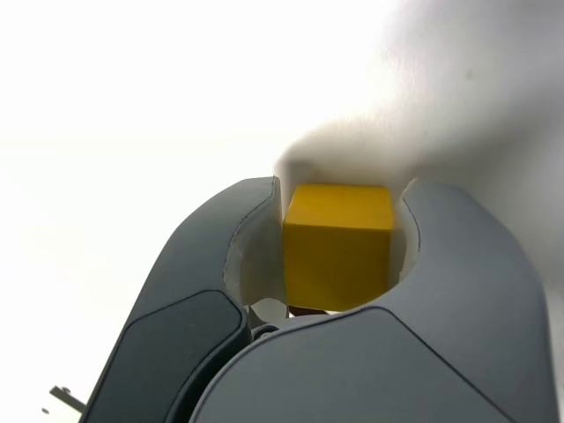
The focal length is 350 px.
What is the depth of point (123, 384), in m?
0.062
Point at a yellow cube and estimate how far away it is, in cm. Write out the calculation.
Position in the image: (337, 248)
Opposite edges: (283, 245), (389, 249)
Size in pixels = √((389 - 283)² + (249 - 245)²) = 106 px
Physical size ≈ 3.8 cm
Depth = focal length × physical size / size in pixels = 350 × 3.8 / 106 = 12.5 cm
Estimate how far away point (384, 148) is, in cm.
14.5
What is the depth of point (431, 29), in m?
0.121
